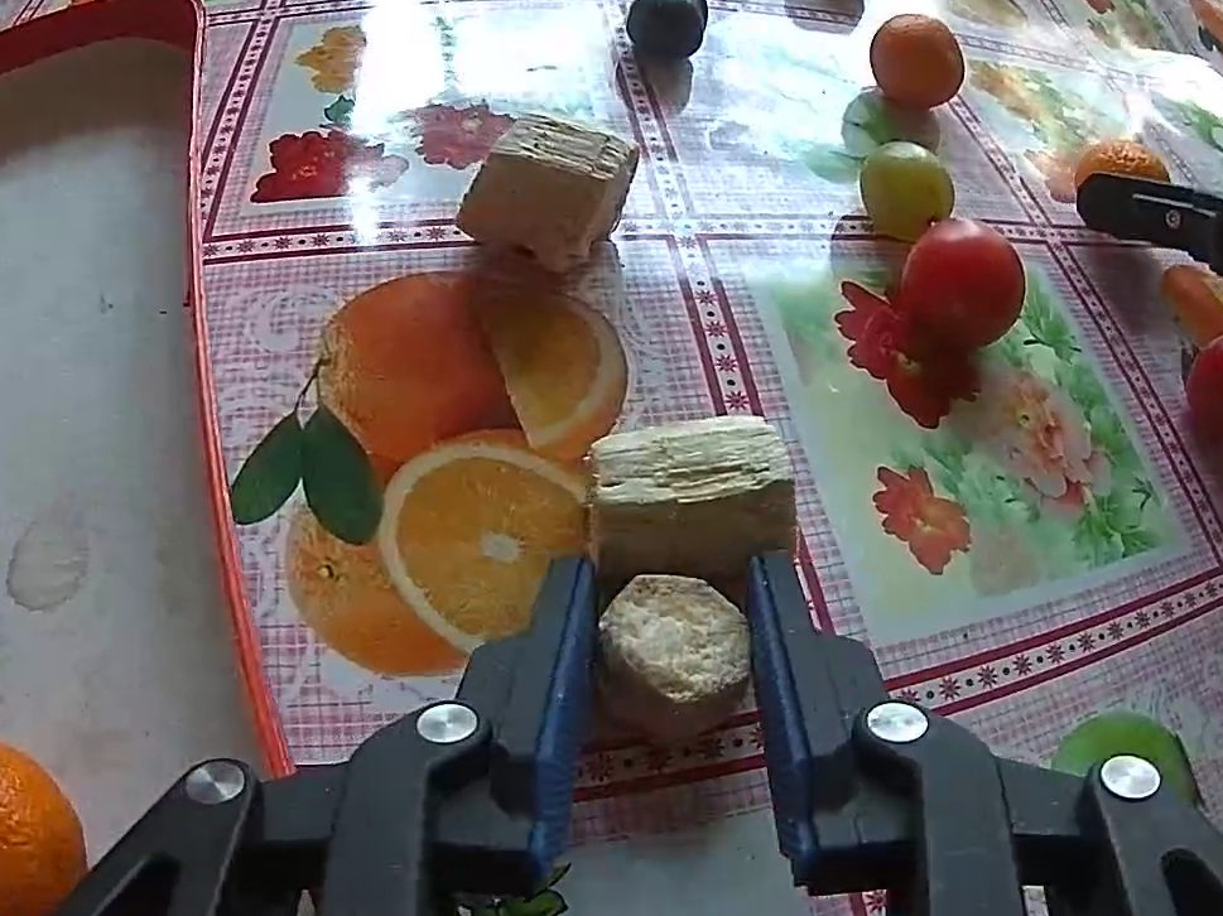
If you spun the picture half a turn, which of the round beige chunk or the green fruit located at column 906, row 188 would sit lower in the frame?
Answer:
The green fruit.
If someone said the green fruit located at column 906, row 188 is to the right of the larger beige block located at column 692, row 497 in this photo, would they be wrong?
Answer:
No.
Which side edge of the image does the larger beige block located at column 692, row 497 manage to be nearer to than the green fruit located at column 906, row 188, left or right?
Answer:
Left.
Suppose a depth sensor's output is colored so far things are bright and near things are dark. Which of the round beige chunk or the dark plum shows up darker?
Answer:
The round beige chunk.
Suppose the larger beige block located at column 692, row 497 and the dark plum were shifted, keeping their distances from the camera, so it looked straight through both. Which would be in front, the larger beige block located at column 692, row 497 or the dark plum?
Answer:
The larger beige block.
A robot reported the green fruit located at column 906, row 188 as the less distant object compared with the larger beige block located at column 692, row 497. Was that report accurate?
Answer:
No.
